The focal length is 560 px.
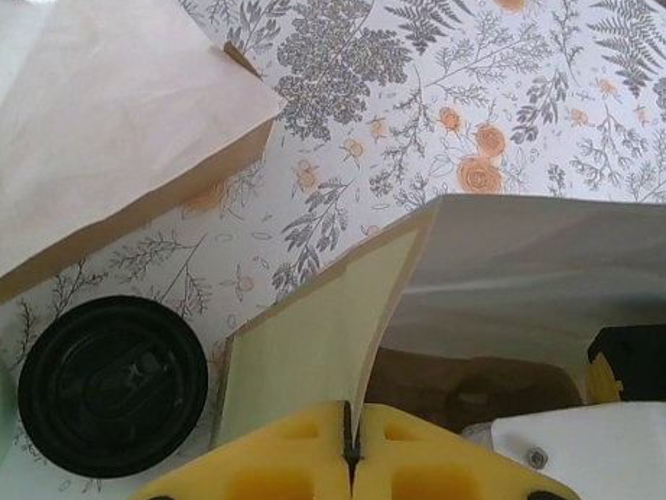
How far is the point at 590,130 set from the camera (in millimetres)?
502

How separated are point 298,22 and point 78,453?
0.343 meters

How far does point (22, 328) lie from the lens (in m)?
0.317

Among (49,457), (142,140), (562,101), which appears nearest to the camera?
(49,457)

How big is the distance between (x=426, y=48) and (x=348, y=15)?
73 millimetres

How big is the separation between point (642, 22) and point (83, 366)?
0.621 m

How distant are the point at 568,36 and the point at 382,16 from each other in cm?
20.0

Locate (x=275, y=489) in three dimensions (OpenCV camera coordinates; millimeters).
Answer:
(-7, 31, 74)

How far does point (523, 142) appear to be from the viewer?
0.474 meters

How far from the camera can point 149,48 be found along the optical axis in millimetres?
350

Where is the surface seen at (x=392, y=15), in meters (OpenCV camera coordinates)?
(0.052, -0.204, 0.480)

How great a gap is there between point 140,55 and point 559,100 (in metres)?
0.363

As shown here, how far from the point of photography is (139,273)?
13.61 inches

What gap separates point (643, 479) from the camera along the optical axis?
0.417 feet

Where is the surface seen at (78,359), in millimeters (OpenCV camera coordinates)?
(-133, 57, 298)

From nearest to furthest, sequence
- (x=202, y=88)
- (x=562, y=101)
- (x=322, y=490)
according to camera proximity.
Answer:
1. (x=322, y=490)
2. (x=202, y=88)
3. (x=562, y=101)

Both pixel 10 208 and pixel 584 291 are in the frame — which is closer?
pixel 584 291

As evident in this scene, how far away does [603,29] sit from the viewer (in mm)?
558

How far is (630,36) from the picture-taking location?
567 millimetres

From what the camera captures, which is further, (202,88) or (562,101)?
(562,101)

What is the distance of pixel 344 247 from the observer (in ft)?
1.285

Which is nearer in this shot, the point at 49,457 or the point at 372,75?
the point at 49,457
